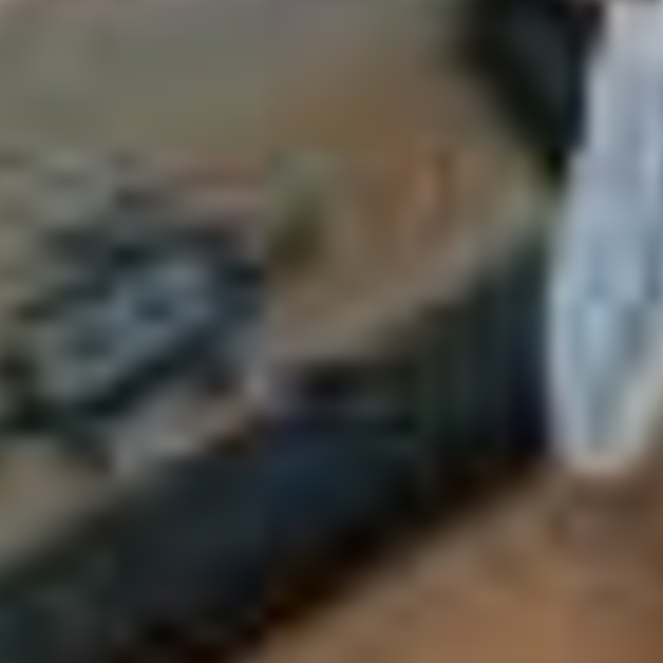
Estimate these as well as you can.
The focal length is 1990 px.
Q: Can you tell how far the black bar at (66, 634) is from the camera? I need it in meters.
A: 0.314 m
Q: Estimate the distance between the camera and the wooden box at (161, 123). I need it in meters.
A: 0.349 m
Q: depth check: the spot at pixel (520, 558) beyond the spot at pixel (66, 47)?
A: Yes
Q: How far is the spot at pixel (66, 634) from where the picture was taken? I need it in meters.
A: 0.314 m
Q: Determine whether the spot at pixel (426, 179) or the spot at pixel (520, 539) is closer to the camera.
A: The spot at pixel (426, 179)
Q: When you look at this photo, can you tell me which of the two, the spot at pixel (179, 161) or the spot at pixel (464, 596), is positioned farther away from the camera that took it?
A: The spot at pixel (464, 596)
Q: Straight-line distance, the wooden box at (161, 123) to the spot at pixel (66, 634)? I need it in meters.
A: 0.093 m
